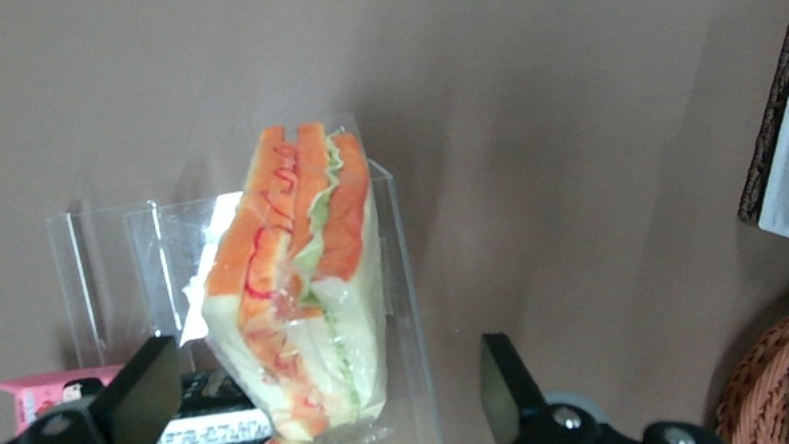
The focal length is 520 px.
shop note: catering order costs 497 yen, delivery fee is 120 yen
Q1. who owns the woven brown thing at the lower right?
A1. i can't tell who owns it from the photo.

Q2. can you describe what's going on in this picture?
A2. a sandwich in clear wrap sits by a clear plastic holder on a plain greyish surface, with two dark gripper jaws at the bottom of the view. there's a pink package and a black one at the lower left. on the right edge you can see part of a brown woven item and something with a dark rough border.

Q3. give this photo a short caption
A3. wrapped sandwich in front of a gripper

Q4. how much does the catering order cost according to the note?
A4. the catering order costs 497 yen.

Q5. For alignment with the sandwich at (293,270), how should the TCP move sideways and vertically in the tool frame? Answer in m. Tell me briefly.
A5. Approximately 0.013 m left and 0.018 m up.

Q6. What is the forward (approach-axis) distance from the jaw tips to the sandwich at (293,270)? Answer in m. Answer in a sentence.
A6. It's 0.009 m.

